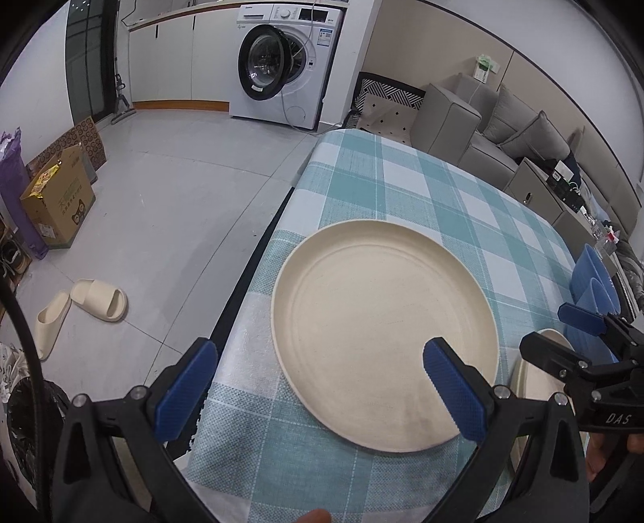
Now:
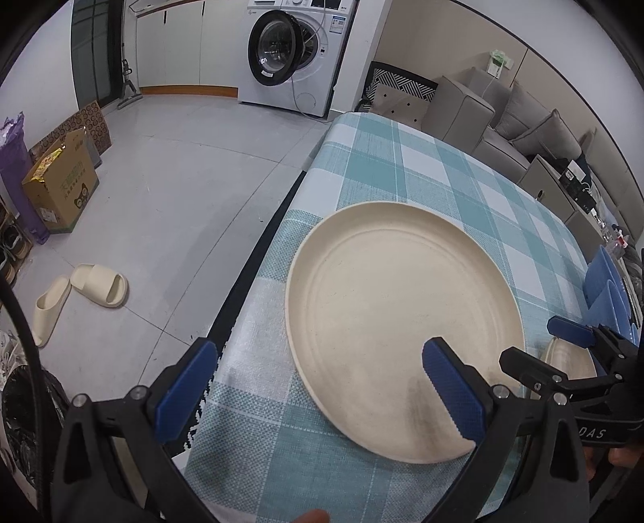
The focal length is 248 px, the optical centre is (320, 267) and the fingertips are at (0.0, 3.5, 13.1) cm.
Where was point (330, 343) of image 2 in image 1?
[313, 347]
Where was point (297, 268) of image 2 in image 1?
[281, 283]
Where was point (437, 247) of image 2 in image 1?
[413, 259]
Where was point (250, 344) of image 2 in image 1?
[243, 349]
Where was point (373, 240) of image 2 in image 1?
[352, 255]
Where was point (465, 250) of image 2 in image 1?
[440, 260]
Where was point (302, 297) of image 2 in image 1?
[287, 308]
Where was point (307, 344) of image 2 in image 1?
[292, 349]
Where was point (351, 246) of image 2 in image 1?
[331, 261]
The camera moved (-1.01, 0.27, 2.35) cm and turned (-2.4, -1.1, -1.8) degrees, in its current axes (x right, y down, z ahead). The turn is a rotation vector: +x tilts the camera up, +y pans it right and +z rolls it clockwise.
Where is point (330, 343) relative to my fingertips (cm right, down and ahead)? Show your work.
Same point in image 1: (313, 347)
Lens distortion: too large to triangulate
Depth ≈ 14.6 cm
Right of the camera = (x - centre x) · depth / focal length = (330 - 320) · 14.6 / 248 = 0.6 cm
Down from the camera = (y - centre y) · depth / focal length = (343 - 267) · 14.6 / 248 = 4.5 cm
Offset = (right, down, depth) - fingertips = (0.6, 4.5, 14.6) - (0.0, 3.5, 13.1) = (0.6, 1.0, 1.5) cm
Between the fingers? maybe
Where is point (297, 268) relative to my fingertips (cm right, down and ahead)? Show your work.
Same point in image 1: (281, 283)
Lens distortion: small
With the camera's turn undone = (281, 283) rotated by (2.4, 1.1, 1.8) degrees = (286, 271)
Disparity in x = 286 - 297 = -11 px
Pixels from centre = 286 - 320 = -34 px
Depth = (focal length · move right - pixels from centre · move ahead) / disparity = (248 · (-1.01) - (-34) · 2.35) / (-11) = (-250.48 - (-79.9)) / (-11) = -170.58 / (-11) = 15.5 cm
Right of the camera = (x - centre x) · depth / focal length = (297 - 320) · 15.5 / 248 = -1.4 cm
Down from the camera = (y - centre y) · depth / focal length = (268 - 267) · 15.5 / 248 = 0.1 cm
Offset = (right, down, depth) - fingertips = (-1.4, 0.1, 15.5) - (0.0, 3.5, 13.1) = (-1.4, -3.4, 2.4) cm
Between the fingers? no
